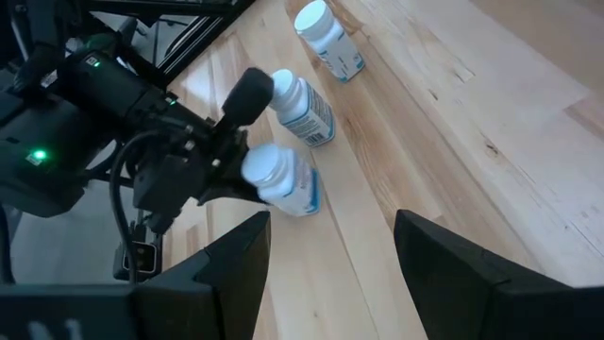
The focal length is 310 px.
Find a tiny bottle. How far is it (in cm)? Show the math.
Position in the image: (276, 170)
Endpoints: (271, 203), (297, 155)
Span in pixels = sqrt((297 - 271)**2 + (203 - 155)**2) = 55 px
True span ~ 5.2 cm
Depth = focal length * true span / span in pixels = 310 * 5.2 / 55 = 29.3 cm
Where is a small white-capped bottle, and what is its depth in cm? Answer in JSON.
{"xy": [305, 113], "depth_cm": 30.7}
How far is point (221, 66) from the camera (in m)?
0.588
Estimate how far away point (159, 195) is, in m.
0.220
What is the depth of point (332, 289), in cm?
27.7
